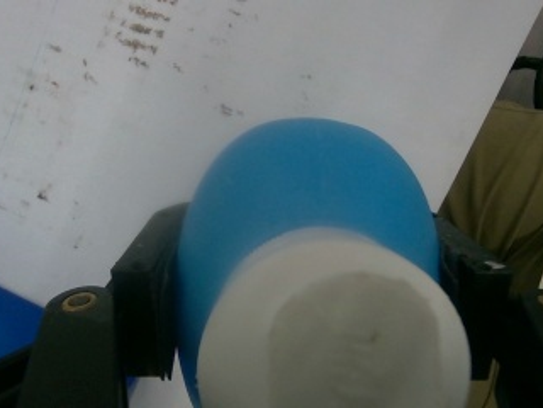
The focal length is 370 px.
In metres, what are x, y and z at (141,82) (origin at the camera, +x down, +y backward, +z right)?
(-0.084, -0.250, -0.090)

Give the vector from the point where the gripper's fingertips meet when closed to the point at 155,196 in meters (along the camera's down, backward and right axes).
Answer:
(-0.013, -0.143, -0.087)

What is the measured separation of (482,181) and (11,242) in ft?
1.406

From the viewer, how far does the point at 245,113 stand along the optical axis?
25.3 centimetres

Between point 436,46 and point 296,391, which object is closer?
point 296,391

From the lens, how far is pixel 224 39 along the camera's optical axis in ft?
0.817

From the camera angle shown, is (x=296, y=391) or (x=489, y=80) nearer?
(x=296, y=391)

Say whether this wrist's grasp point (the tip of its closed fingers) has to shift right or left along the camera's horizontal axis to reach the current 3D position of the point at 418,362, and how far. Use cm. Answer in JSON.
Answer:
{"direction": "right", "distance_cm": 2.0}

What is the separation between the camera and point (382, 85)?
25.3 centimetres

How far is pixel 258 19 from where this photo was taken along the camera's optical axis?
0.814ft

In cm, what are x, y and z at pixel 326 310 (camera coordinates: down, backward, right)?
(1.7, -6.1, 0.9)

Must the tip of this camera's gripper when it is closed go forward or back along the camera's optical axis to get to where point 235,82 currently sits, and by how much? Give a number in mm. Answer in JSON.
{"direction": "forward", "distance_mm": 138}

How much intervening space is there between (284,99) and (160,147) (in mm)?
92

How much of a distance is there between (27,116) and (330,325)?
275mm

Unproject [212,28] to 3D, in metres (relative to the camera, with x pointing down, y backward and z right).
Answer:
(-0.119, -0.248, -0.040)

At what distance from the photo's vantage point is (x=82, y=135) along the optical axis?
252mm

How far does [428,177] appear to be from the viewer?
259 millimetres

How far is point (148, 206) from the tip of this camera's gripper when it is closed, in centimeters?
17.0

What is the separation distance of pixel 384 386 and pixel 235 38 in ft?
0.786

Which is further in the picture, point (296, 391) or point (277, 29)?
point (277, 29)

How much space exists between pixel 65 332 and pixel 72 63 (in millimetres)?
245

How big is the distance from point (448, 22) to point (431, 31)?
12 mm

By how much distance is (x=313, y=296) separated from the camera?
60 mm

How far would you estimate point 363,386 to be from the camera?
2.42 inches

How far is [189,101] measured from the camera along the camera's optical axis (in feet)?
0.826
